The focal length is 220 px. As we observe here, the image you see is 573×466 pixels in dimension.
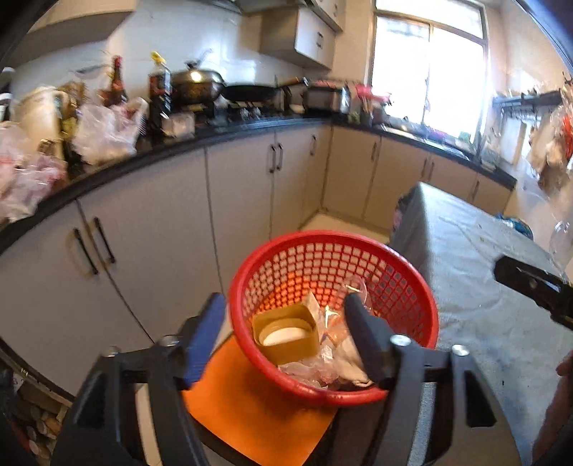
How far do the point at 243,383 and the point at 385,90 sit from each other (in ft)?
7.324

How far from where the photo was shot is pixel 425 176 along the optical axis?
4.031 feet

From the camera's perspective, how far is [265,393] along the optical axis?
257 mm

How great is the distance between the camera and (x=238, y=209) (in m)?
0.833

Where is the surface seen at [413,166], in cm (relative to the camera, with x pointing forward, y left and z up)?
(124.6, -87.1, 49.0)

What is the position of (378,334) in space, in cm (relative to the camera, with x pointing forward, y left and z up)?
(7.6, -3.7, -3.8)

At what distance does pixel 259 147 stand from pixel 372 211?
109.6cm

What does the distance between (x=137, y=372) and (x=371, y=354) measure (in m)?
0.088

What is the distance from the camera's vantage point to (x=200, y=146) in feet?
1.791

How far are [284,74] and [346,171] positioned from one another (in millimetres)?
1015

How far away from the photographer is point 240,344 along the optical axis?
148 millimetres

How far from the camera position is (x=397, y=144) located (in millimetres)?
1242

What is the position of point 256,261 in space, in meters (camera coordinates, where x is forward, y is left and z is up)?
(0.224, 0.029, -0.024)

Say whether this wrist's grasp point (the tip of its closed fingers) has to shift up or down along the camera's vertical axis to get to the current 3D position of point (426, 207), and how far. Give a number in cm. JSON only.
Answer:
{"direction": "up", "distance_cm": 10.1}

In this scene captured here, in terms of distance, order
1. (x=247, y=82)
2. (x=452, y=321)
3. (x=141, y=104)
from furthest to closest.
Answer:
(x=247, y=82) > (x=141, y=104) > (x=452, y=321)

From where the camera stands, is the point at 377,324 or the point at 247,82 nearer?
the point at 377,324

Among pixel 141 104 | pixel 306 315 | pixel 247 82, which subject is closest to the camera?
pixel 306 315

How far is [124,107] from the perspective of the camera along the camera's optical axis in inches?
14.48

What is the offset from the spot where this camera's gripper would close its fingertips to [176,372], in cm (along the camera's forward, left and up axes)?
(-7.5, 3.5, -0.9)

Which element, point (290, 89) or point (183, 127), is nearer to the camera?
point (183, 127)

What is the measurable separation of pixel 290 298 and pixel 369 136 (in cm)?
141.1

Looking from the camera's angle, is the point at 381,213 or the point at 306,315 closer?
the point at 306,315

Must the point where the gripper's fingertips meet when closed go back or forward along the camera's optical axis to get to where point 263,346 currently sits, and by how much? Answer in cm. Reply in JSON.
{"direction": "forward", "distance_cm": 5.0}

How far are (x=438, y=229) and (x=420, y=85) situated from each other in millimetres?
1933

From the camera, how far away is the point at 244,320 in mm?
168

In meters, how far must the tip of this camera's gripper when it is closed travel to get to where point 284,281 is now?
0.155

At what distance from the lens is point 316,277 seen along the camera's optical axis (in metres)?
0.298
